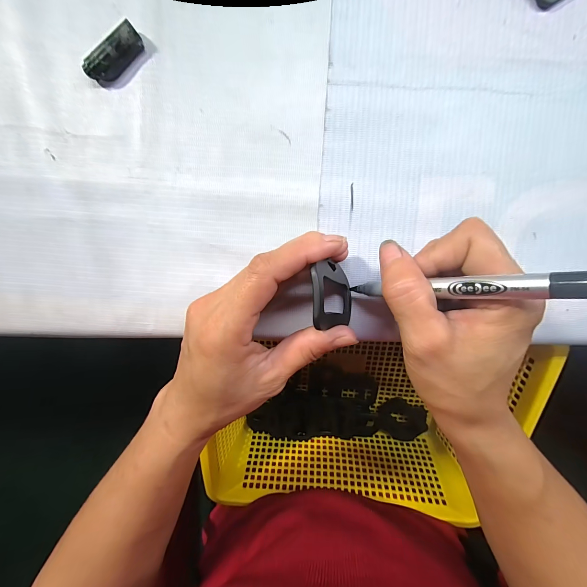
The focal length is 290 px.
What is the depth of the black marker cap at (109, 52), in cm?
17.7
